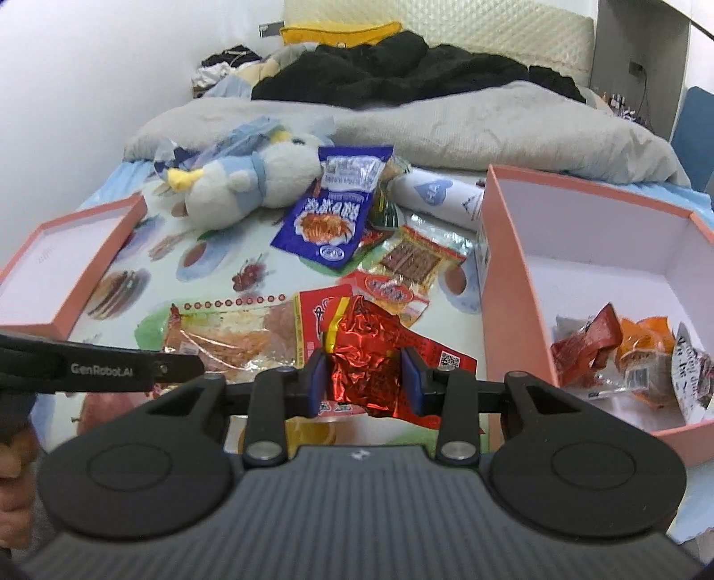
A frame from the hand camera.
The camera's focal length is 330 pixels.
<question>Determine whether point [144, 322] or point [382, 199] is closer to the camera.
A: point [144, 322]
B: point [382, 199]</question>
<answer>A</answer>
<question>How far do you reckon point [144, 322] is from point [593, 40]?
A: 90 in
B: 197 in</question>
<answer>A</answer>
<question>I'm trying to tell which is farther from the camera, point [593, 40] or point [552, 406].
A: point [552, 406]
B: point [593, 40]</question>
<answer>B</answer>
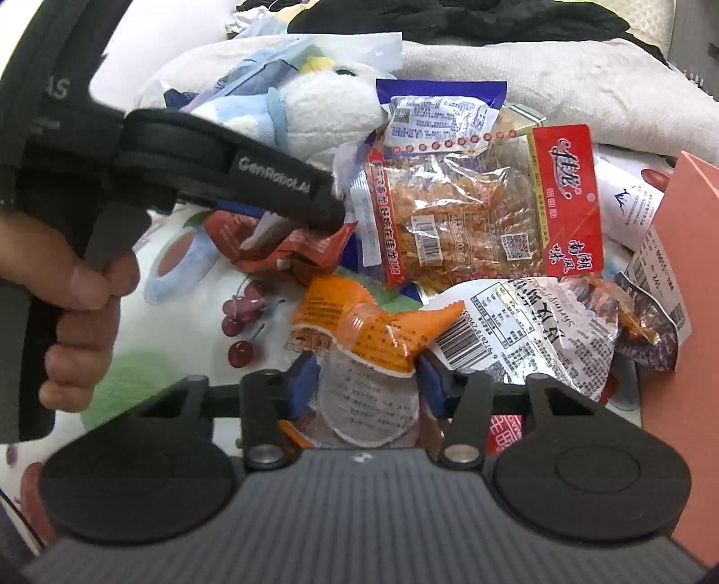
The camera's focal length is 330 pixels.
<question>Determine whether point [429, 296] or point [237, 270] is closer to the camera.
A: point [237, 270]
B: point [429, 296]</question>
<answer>B</answer>
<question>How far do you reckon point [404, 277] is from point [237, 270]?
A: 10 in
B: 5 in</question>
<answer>B</answer>
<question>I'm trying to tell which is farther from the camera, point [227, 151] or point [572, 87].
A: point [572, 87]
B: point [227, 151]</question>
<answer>A</answer>
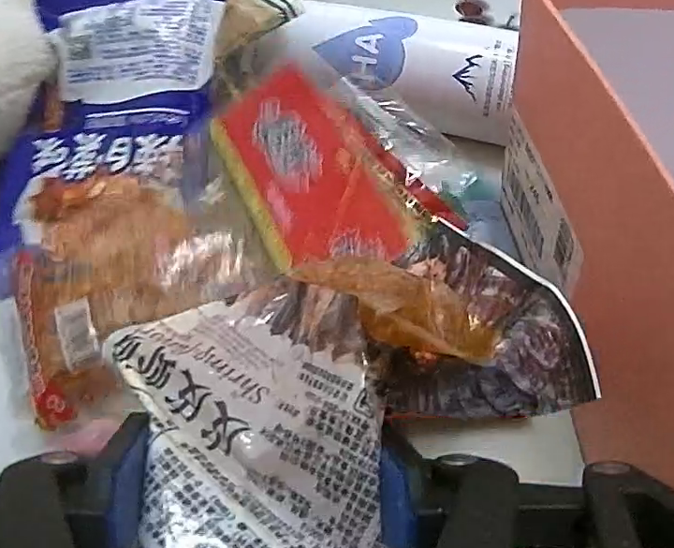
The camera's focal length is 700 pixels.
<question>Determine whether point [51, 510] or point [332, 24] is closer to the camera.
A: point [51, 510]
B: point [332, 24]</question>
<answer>A</answer>
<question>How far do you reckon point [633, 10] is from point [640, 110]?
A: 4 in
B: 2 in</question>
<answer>B</answer>
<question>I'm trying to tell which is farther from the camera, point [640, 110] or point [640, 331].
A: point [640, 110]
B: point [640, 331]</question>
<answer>A</answer>
